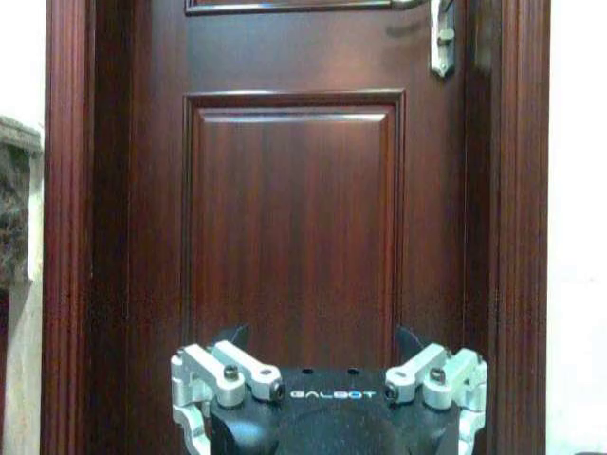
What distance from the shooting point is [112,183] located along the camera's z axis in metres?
0.592

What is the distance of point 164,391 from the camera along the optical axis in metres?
0.630

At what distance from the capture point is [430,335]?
1.951 feet

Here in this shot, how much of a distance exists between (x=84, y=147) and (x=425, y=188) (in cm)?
62.8

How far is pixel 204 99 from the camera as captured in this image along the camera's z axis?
633mm

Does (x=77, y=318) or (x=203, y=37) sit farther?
(x=203, y=37)

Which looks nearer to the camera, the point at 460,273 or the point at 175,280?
the point at 460,273

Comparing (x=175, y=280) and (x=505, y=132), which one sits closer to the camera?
(x=505, y=132)

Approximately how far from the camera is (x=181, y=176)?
63.3 centimetres

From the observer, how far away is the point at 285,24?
2.049 feet

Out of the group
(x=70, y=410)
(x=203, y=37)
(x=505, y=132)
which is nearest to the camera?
(x=505, y=132)

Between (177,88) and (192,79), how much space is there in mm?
34

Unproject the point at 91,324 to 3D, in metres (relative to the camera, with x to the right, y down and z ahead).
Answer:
(-0.392, 0.128, 0.546)

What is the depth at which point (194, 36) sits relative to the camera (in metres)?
0.636

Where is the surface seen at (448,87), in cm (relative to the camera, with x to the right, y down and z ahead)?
(27.1, -20.8, 59.6)

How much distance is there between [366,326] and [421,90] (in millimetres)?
365

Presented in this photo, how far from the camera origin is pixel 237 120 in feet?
2.065

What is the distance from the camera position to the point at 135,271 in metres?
0.635

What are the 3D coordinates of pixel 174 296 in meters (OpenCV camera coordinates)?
(-0.278, 0.103, 0.632)

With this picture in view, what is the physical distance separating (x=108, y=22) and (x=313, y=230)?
0.493m

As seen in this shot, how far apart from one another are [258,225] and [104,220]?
0.287 metres

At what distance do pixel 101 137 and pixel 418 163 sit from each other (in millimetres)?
602

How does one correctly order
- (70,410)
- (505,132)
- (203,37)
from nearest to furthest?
(505,132) < (70,410) < (203,37)
